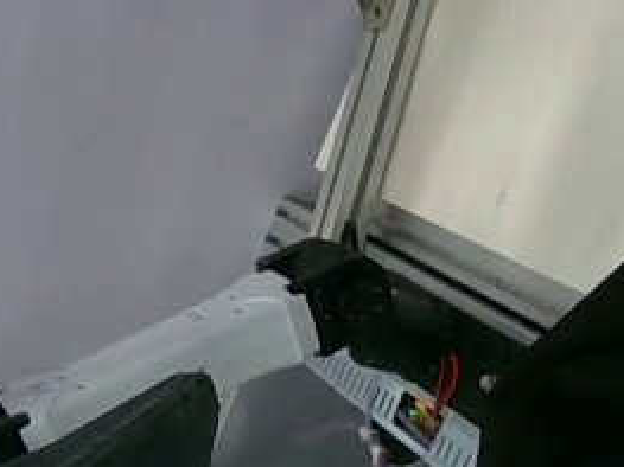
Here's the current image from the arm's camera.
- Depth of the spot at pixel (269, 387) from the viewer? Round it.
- 0.93 meters
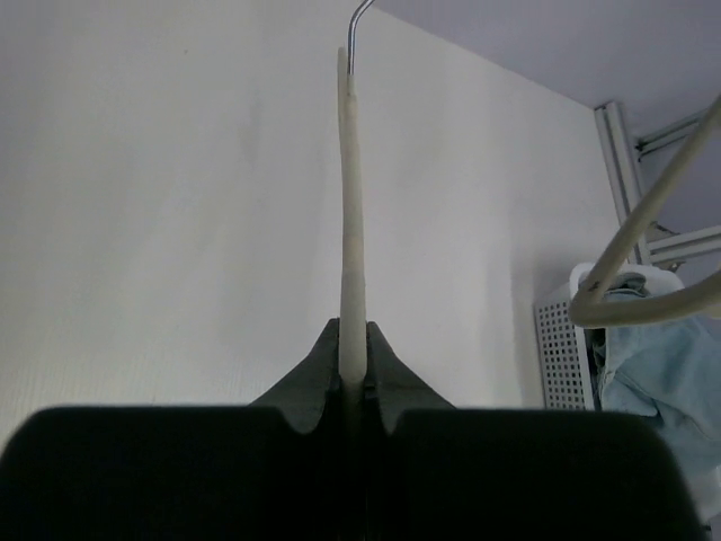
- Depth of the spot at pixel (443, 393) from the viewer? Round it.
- 0.57 meters
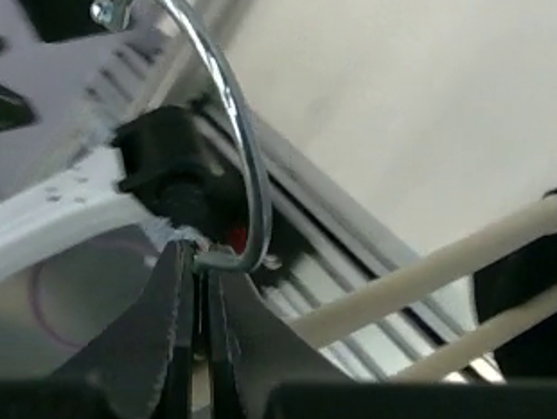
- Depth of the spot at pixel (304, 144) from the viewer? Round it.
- 0.67 meters
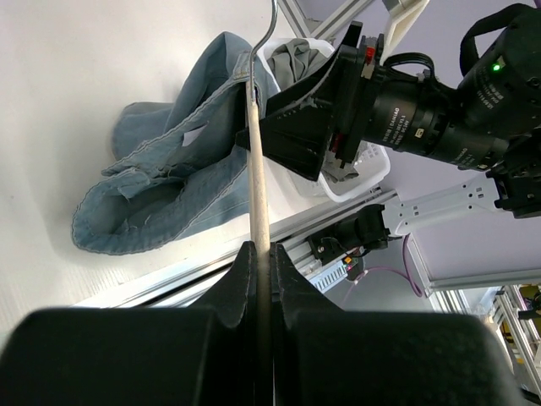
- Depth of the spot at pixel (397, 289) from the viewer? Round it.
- 0.84 meters
